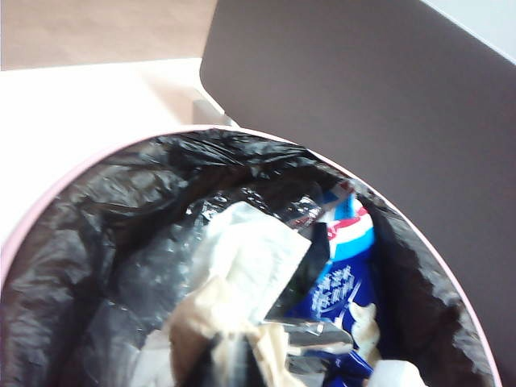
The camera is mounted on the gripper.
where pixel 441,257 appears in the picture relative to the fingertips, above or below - Above.
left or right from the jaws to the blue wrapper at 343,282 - Right.
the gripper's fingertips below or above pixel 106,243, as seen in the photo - Below.
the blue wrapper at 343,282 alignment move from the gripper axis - 5.6 centimeters right, then 8.3 centimeters down.
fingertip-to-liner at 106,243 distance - 11.2 centimeters.
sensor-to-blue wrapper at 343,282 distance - 22.6 centimeters.
